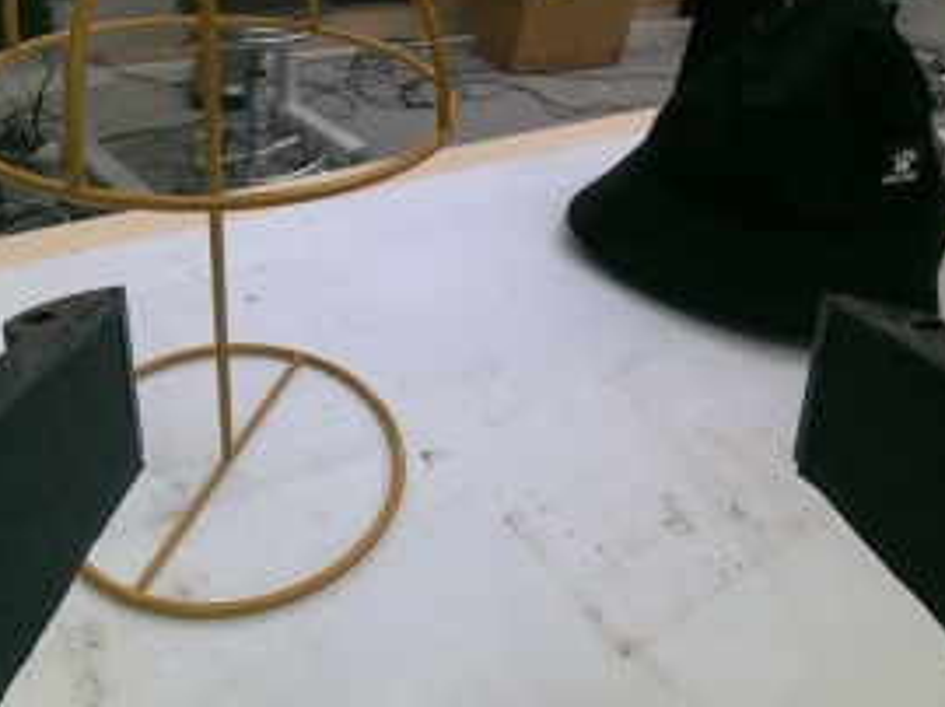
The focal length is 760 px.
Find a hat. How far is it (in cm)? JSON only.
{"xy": [775, 204], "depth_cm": 46.0}
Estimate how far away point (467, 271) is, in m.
0.50
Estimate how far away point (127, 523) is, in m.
0.32
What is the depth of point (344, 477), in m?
0.35
